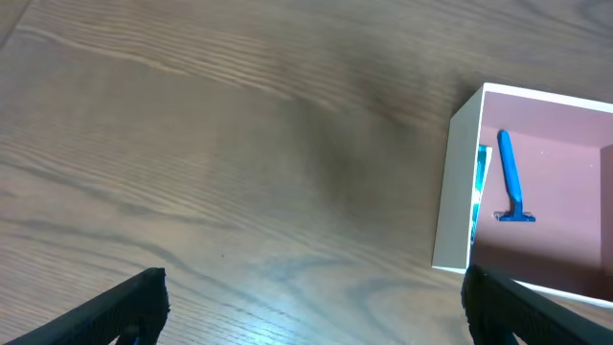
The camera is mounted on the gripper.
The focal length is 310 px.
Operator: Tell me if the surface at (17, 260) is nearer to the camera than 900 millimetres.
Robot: Yes
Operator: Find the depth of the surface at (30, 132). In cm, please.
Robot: 42 centimetres
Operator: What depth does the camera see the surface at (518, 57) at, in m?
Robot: 0.42 metres
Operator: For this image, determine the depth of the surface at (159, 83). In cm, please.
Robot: 43 centimetres
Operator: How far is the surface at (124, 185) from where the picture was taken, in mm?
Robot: 398 millimetres
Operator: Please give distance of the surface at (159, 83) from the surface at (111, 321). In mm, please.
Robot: 430 millimetres
